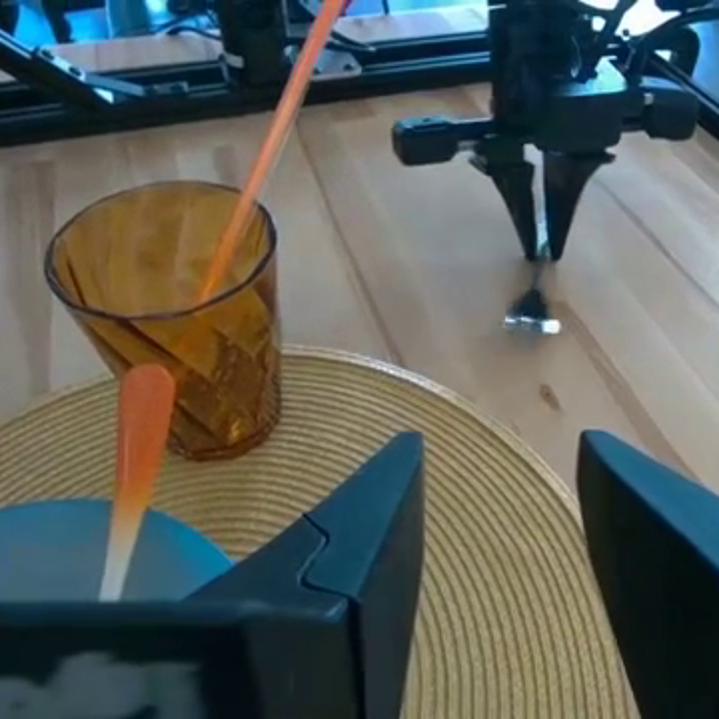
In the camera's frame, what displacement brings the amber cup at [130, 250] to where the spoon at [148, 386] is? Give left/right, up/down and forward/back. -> right by 40 millimeters / down by 57 millimeters / back by 68 millimeters
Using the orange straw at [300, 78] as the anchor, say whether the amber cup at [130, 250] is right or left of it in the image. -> left
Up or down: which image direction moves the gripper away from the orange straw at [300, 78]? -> down
